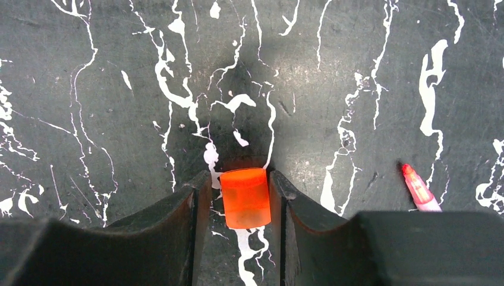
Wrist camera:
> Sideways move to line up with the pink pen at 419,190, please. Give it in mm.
Right by 106 mm.
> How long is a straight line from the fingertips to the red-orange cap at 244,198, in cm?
1.3 cm.
